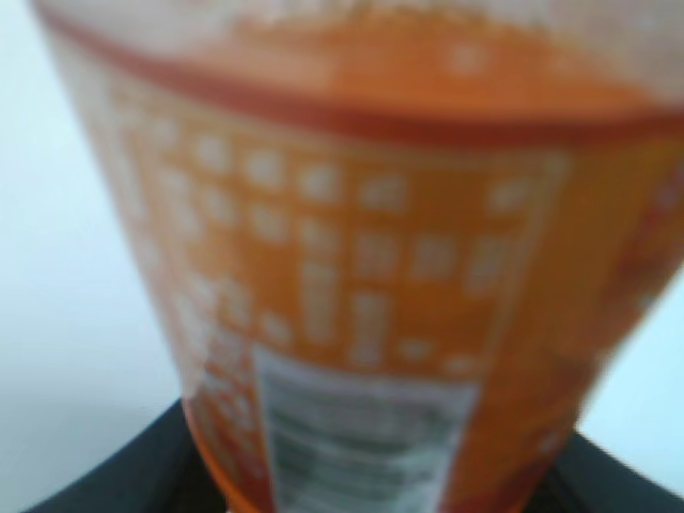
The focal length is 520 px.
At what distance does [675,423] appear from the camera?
0.592ft

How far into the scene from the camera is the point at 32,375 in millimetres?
184

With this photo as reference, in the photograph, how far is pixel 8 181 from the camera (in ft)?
0.841

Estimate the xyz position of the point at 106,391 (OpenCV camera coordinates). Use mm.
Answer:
(-81, 52, 181)

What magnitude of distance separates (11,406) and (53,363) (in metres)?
0.019

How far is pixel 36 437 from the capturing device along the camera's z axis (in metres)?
0.169

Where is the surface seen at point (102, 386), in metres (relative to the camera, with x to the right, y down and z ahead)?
(-0.083, 0.051, 0.183)

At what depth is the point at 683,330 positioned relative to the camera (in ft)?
0.686

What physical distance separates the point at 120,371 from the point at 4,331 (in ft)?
0.157

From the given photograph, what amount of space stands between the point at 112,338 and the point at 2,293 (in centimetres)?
5.1

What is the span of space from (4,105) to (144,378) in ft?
0.623

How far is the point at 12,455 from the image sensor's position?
0.162 m

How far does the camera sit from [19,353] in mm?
190

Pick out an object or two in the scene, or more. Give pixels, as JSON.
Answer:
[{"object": "blurred bottle label", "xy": [363, 268]}]

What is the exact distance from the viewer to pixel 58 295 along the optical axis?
0.691ft
